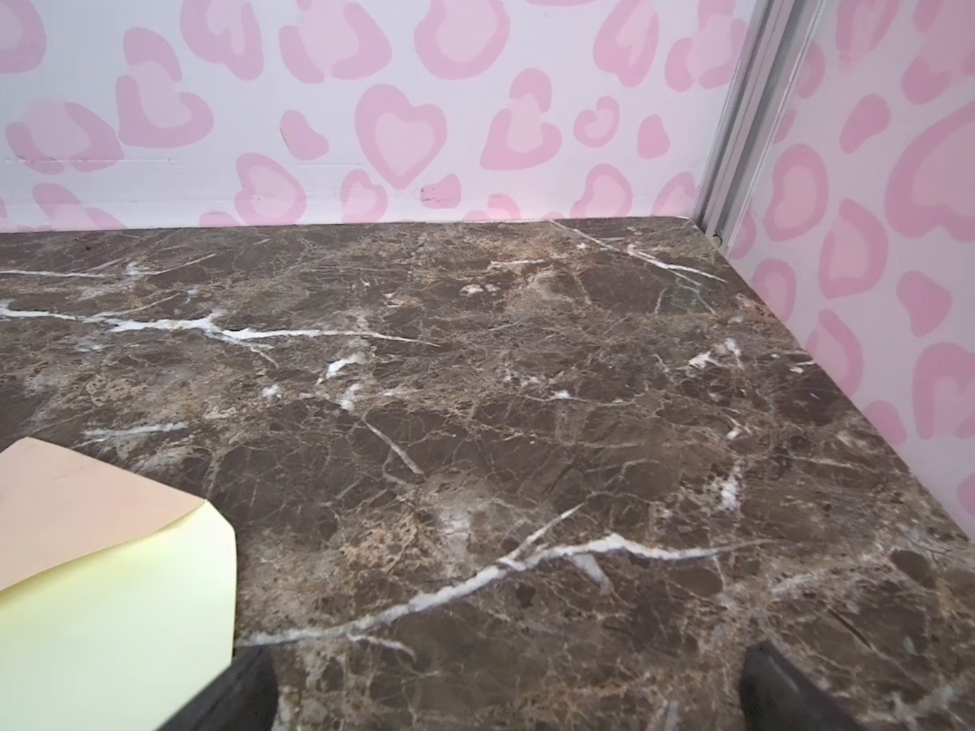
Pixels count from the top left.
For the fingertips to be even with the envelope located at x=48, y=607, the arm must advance 2.3 inches.
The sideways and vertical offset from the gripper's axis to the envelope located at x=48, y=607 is 6.5 inches to the left and 2.5 inches down.
